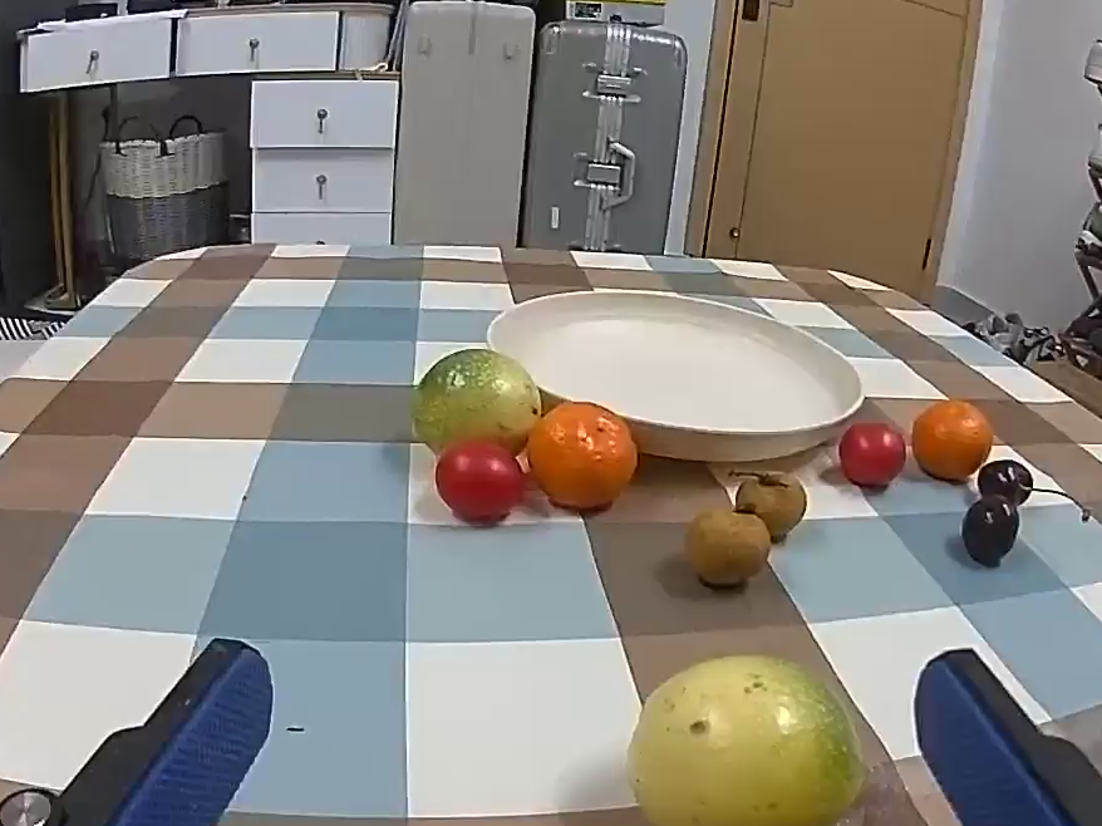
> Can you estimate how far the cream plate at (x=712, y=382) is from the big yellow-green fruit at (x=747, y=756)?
0.301 metres
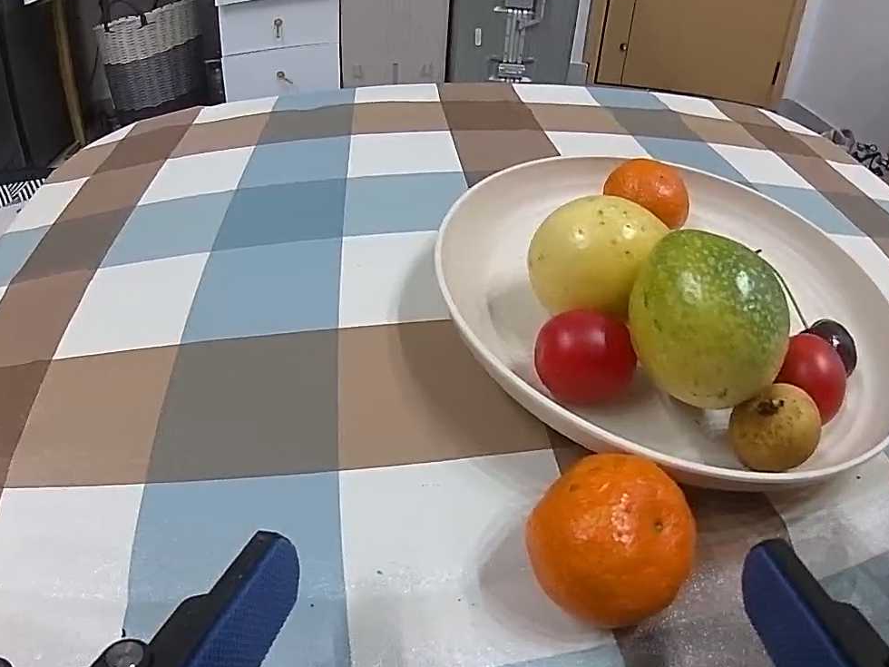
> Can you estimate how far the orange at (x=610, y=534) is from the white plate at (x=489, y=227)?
0.156 metres
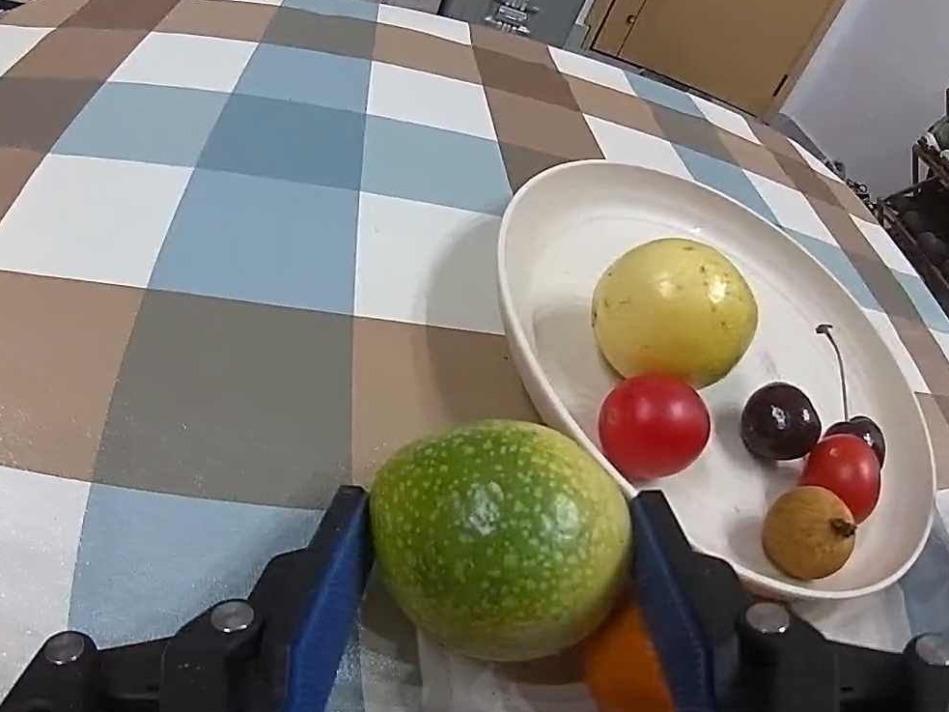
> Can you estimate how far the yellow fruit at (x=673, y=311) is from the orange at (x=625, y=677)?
0.099 metres
